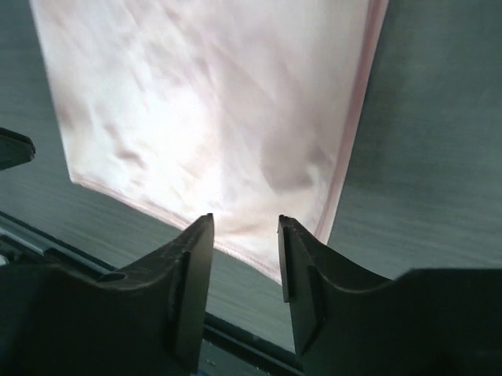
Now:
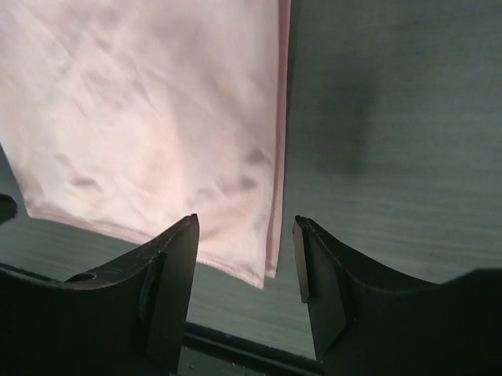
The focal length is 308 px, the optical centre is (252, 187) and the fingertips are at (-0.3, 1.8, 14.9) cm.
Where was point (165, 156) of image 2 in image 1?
[216, 141]
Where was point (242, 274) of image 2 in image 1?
[276, 275]
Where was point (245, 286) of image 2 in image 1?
[279, 287]
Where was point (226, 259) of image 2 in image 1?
[262, 258]
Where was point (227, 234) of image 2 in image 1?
[268, 232]
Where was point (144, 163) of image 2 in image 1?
[193, 145]
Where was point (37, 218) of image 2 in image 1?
[77, 183]
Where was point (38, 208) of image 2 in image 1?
[79, 174]
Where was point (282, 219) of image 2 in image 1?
[333, 224]
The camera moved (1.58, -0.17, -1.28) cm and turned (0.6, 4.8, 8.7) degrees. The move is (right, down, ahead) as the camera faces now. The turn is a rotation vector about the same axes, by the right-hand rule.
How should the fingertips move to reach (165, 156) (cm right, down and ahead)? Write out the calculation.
Same point in image 1: (216, 141)
Lens distortion: small
Without the rotation = (216, 141) rotated by (-0.6, -4.8, -8.7) degrees = (183, 152)
Parallax in x = 183 - 165 = 18 px
Pixels from centre = 183 - 252 = -69 px
Depth = (focal length * move right - pixels from centre * move ahead) / parallax = (308 * 1.58 - (-69) * (-1.28)) / 18 = (486.64 - 88.32) / 18 = 398.32 / 18 = 22.1 cm
Right of the camera = (x - centre x) * depth / focal length = (165 - 252) * 22.1 / 308 = -6.2 cm
Down from the camera = (y - centre y) * depth / focal length = (156 - 187) * 22.1 / 308 = -2.2 cm
From the fingertips = (right, down, depth) - fingertips = (-6.2, -2.2, 22.1) - (-0.3, 1.8, 14.9) = (-5.9, -4.0, 7.2) cm
If I closed now, would that point be between the fingertips? no
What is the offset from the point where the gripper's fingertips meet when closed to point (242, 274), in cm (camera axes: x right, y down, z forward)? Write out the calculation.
Same point in image 1: (276, 275)
Lens distortion: small
Without the rotation = (276, 275) rotated by (-0.6, -4.8, -8.7) degrees = (264, 275)
Parallax in x = 264 - 242 = 22 px
Pixels from centre = 264 - 252 = 12 px
Depth = (focal length * move right - pixels from centre * move ahead) / parallax = (308 * 1.58 - 12 * (-1.28)) / 22 = (486.64 - (-15.36)) / 22 = 502 / 22 = 22.8 cm
Right of the camera = (x - centre x) * depth / focal length = (242 - 252) * 22.8 / 308 = -0.7 cm
Down from the camera = (y - centre y) * depth / focal length = (274 - 187) * 22.8 / 308 = 6.4 cm
From the fingertips = (right, down, depth) - fingertips = (-0.7, 6.4, 22.8) - (-0.3, 1.8, 14.9) = (-0.4, 4.6, 7.9) cm
If I closed now, would that point be between the fingertips? no
